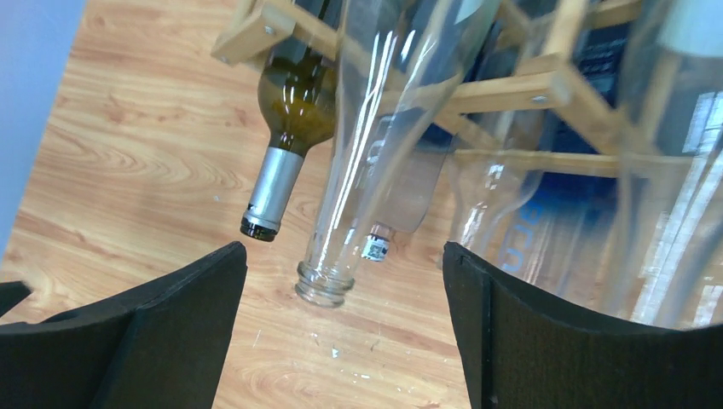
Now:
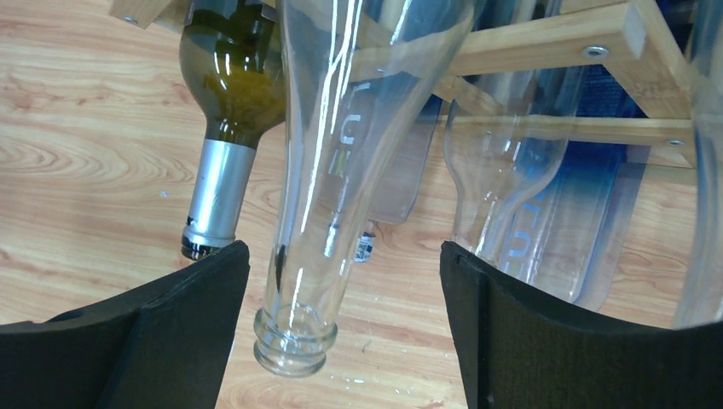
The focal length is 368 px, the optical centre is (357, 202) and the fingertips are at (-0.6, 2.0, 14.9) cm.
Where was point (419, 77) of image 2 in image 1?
[426, 111]
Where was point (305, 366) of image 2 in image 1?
[329, 300]
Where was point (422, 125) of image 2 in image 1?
[434, 155]
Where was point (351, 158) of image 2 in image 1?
[373, 173]
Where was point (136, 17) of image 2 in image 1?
[229, 59]
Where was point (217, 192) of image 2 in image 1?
[273, 186]
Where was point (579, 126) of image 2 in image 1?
[553, 159]
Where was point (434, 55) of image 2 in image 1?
[436, 97]
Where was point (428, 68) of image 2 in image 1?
[432, 105]
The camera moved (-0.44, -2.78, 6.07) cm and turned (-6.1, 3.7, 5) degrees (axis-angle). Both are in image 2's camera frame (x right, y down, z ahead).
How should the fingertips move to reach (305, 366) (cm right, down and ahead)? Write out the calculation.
In image 1: (329, 300)
Lens distortion: small
Without the rotation = (329, 300) rotated by (6.1, -3.7, -5) degrees = (313, 263)
Shift in y = 263 - 366 = -103 px
Pixels from centre = 263 - 202 = 61 px
Depth = (focal length · move down - pixels from centre · move ahead) / shift = (368 · (-2.78) - 61 · 6.07) / (-103) = (-1023.04 - 370.27) / (-103) = -1393.31 / (-103) = 13.5 cm
Right of the camera = (x - centre x) · depth / focal length = (305 - 357) · 13.5 / 368 = -1.9 cm
Down from the camera = (y - centre y) · depth / focal length = (366 - 202) · 13.5 / 368 = 6.0 cm
Offset = (right, down, depth) - fingertips = (-1.9, 6.0, 13.5) - (-0.6, 2.0, 14.9) = (-1.3, 4.0, -1.4) cm
Between the fingers? maybe
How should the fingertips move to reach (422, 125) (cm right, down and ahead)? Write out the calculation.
In image 1: (434, 155)
Lens distortion: small
Without the rotation = (434, 155) rotated by (6.1, -3.7, -5) degrees = (405, 110)
Shift in x = 405 - 422 = -17 px
Pixels from centre = 405 - 357 = 48 px
Depth = (focal length · move right - pixels from centre · move ahead) / shift = (368 · (-0.44) - 48 · 6.07) / (-17) = (-161.92 - 291.36) / (-17) = -453.28 / (-17) = 26.7 cm
Right of the camera = (x - centre x) · depth / focal length = (422 - 357) · 26.7 / 368 = 4.7 cm
Down from the camera = (y - centre y) · depth / focal length = (125 - 202) · 26.7 / 368 = -5.6 cm
Offset = (right, down, depth) - fingertips = (4.7, -5.6, 26.7) - (-0.6, 2.0, 14.9) = (5.3, -7.6, 11.8) cm
Between the fingers? no
